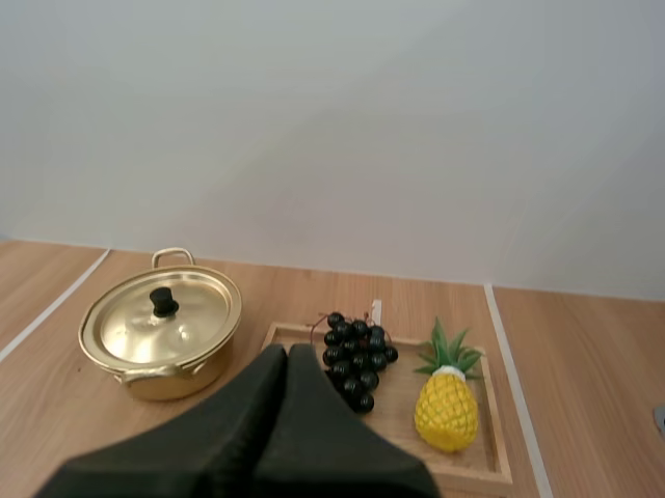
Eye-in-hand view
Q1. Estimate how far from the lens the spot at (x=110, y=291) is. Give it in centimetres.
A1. About 47.2 centimetres

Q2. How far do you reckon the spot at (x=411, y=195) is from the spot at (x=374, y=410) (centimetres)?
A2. About 27.6 centimetres

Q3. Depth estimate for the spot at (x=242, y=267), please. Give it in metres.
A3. About 0.638 metres

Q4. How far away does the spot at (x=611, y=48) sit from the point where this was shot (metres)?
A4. About 0.410 metres

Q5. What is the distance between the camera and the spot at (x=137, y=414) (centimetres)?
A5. About 42.2 centimetres

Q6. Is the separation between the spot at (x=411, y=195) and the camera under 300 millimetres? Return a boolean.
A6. False

